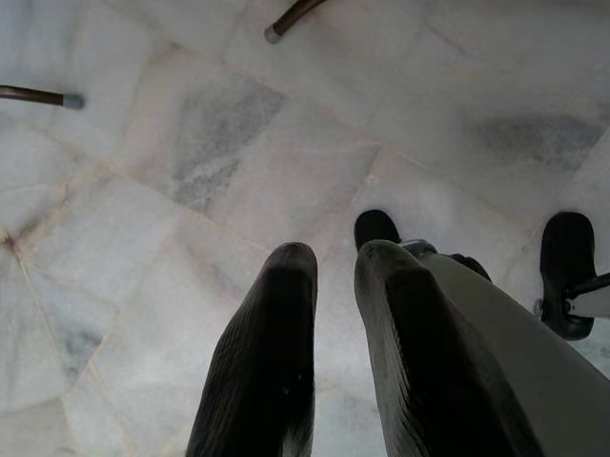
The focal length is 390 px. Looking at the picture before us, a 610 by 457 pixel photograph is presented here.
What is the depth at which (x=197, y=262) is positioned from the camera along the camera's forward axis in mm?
709

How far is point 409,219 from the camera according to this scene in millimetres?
655

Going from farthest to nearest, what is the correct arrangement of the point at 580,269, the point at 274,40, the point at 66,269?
the point at 66,269
the point at 274,40
the point at 580,269

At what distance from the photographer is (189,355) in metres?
0.721

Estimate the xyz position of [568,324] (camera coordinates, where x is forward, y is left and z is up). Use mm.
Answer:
(594, -403, -151)

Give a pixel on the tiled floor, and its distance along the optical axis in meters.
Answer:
(191,151), 0.703 meters

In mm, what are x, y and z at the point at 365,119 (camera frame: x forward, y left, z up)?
(661, -98, 183)

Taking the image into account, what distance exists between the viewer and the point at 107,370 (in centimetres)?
74.8

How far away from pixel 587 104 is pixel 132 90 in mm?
784

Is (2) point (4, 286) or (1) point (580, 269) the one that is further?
(2) point (4, 286)

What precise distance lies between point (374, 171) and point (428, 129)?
113 mm

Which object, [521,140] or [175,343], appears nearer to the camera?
[521,140]

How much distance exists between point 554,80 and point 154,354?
2.776 feet

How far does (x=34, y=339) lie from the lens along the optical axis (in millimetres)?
768

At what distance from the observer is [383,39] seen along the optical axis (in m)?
0.655

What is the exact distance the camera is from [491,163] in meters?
0.636

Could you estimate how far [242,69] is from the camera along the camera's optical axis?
0.688m

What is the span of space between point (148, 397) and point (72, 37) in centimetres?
70.4
